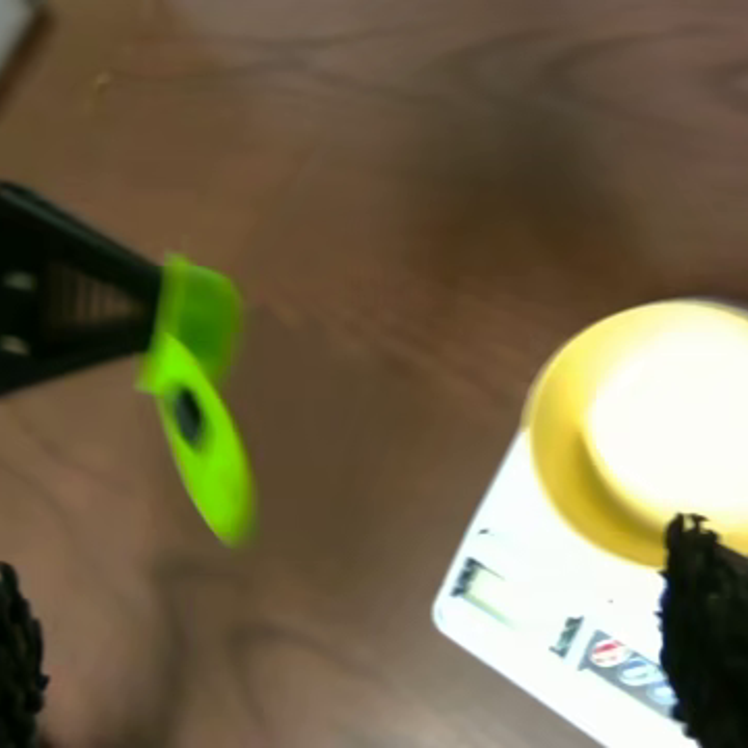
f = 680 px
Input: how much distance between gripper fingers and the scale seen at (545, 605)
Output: roughly 28.5 cm
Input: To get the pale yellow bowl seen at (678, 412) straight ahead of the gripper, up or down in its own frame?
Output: down
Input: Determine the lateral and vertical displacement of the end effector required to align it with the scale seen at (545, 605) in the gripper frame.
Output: right: 11.2 cm, down: 18.0 cm
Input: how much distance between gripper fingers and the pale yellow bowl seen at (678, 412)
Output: roughly 28.2 cm
